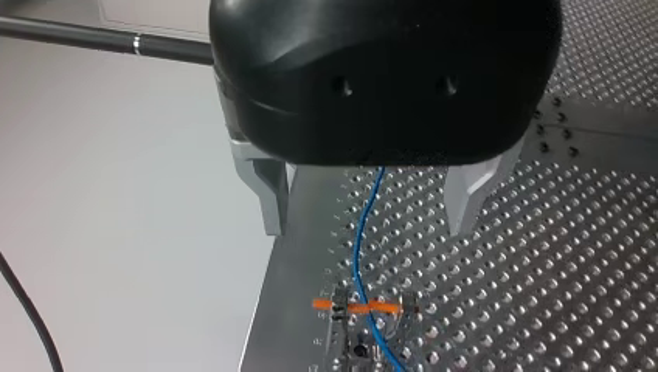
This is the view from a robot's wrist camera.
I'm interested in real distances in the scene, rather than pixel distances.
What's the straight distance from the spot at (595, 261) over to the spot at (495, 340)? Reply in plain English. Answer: 13.0 centimeters or so.
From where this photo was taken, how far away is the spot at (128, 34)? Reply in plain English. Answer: Somewhere near 63.8 centimeters.
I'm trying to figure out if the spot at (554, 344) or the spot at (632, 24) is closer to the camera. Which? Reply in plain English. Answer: the spot at (554, 344)
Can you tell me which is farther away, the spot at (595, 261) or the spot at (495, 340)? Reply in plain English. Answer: the spot at (595, 261)
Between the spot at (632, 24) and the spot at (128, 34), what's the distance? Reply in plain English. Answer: About 74.1 centimeters.
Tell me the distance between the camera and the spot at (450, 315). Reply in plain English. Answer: That's 36.2 centimeters.
